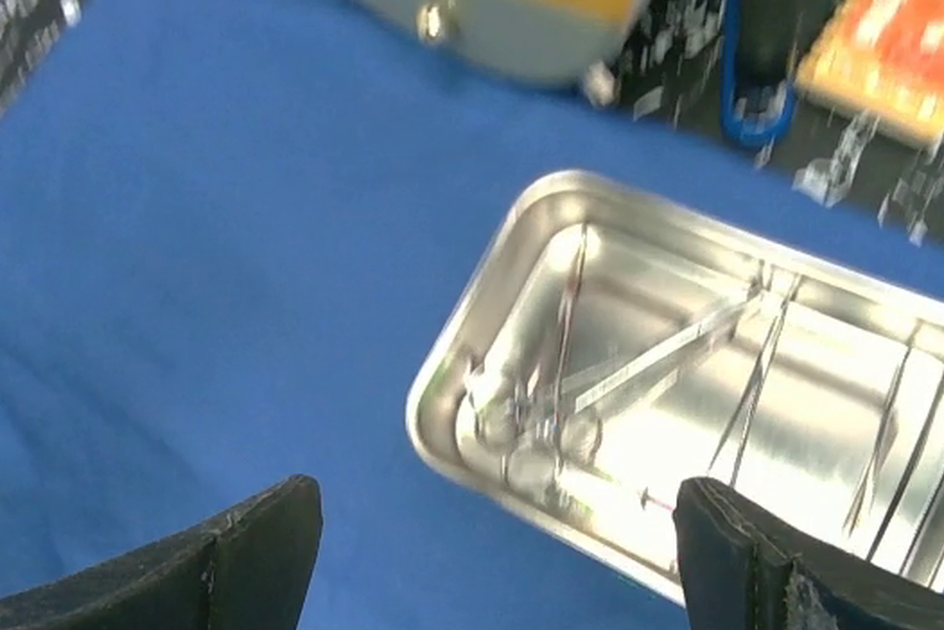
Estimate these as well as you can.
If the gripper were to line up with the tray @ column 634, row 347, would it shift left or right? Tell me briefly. Measured against the claw, the tray @ column 634, row 347 lies right.
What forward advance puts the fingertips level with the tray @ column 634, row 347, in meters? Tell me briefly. To be level with the tray @ column 634, row 347, the gripper must still advance 0.172 meters.
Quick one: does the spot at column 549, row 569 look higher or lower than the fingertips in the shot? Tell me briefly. In the shot, the spot at column 549, row 569 appears lower than the fingertips.
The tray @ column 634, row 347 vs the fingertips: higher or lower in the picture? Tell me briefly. The tray @ column 634, row 347 is higher in the picture.
